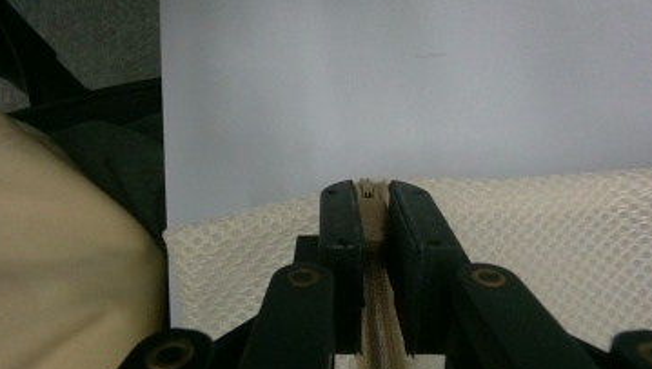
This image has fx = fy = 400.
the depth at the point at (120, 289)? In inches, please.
8.6
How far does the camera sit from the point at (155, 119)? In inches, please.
10.6
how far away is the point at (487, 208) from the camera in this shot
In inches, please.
5.5
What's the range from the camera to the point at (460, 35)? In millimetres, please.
163
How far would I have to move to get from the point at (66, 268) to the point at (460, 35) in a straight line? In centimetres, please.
22.5
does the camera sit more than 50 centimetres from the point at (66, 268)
No.
